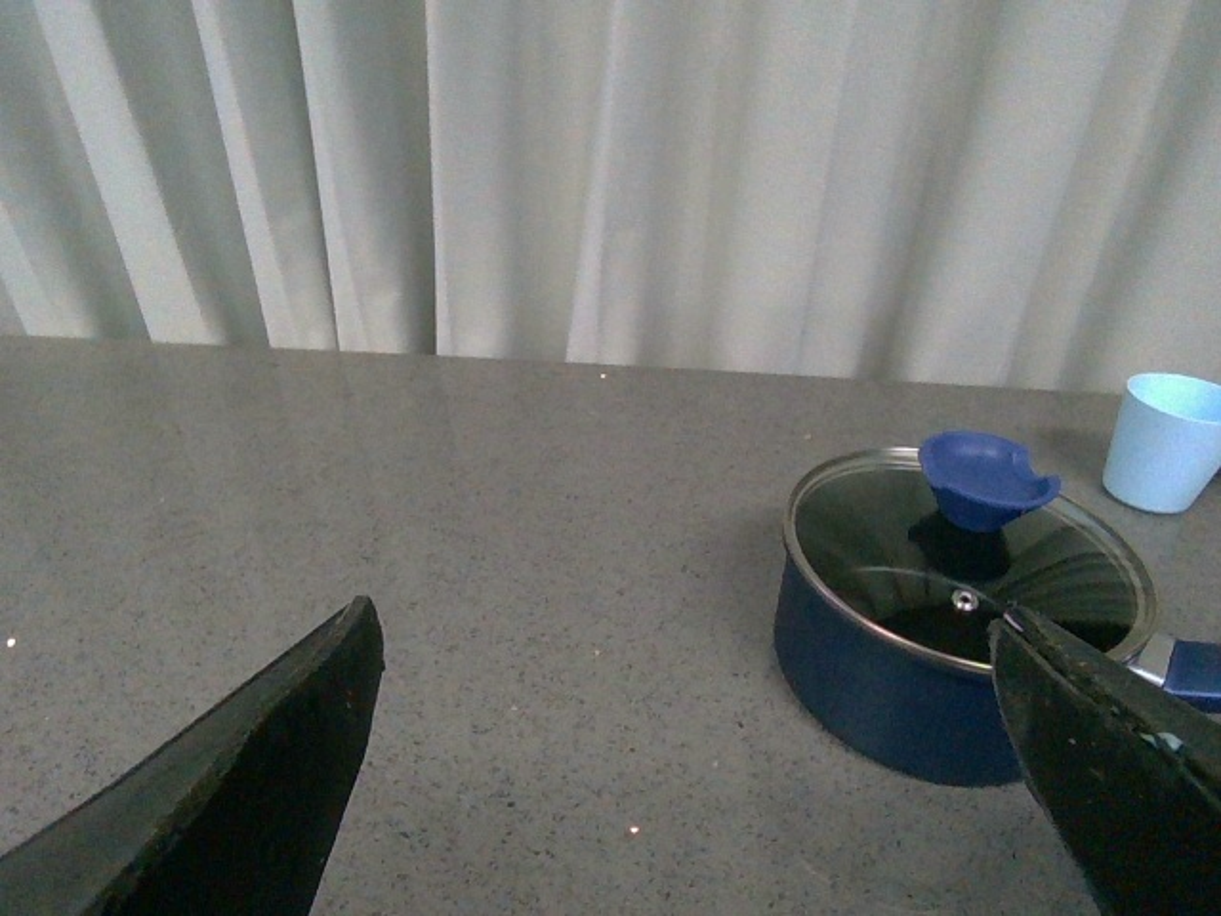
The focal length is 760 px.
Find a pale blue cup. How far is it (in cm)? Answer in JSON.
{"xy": [1168, 445], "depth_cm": 51.9}
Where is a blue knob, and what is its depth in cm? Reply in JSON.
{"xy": [983, 479], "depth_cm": 35.4}
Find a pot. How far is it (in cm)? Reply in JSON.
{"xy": [859, 668], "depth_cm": 33.8}
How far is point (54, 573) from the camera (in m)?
0.47
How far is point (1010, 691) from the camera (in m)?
0.10
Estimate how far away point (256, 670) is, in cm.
40.8
